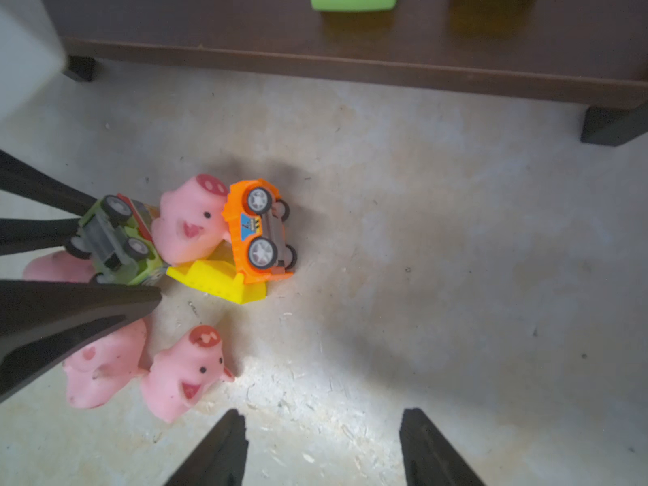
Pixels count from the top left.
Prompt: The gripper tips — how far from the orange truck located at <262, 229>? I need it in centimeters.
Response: 7.2 centimetres.

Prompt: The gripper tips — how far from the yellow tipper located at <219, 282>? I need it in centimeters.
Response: 7.2 centimetres.

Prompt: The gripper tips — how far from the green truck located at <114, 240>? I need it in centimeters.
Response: 12.3 centimetres.

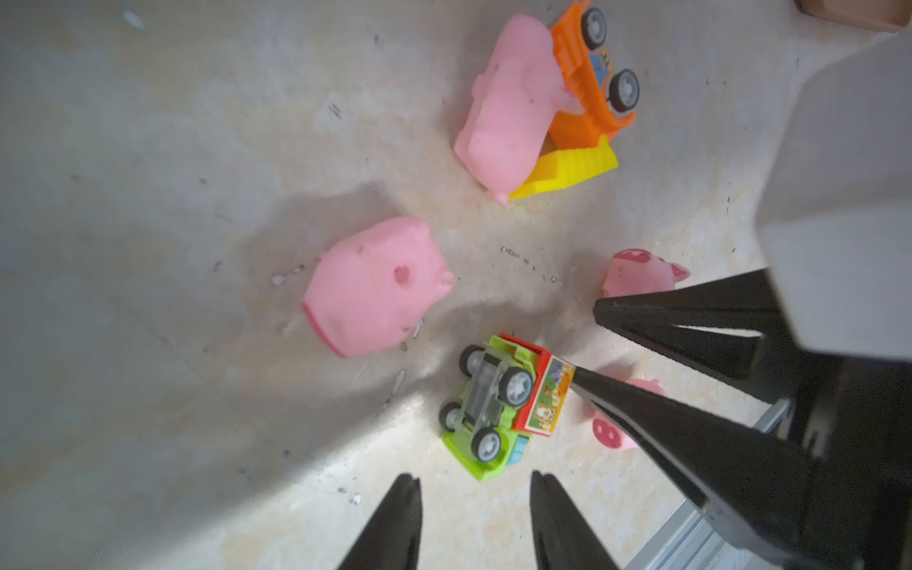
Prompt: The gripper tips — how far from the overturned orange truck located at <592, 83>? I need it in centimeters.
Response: 12.5 centimetres.

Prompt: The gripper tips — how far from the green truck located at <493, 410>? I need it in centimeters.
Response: 2.3 centimetres.

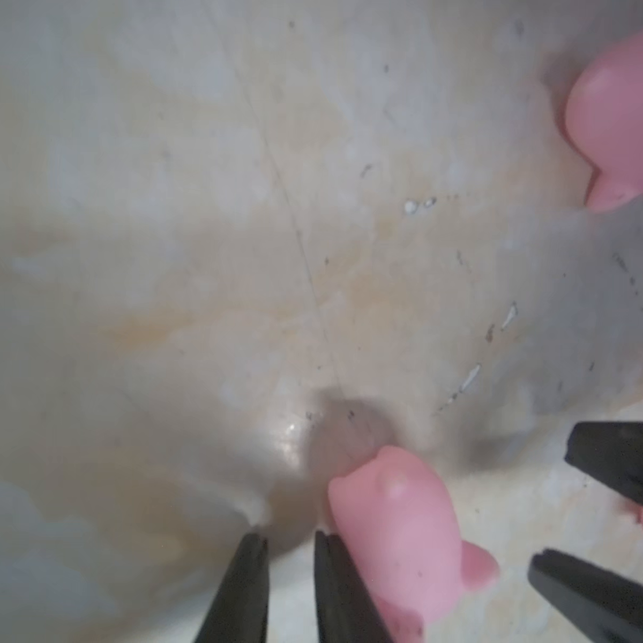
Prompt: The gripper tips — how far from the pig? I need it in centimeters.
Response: 3.1 centimetres.

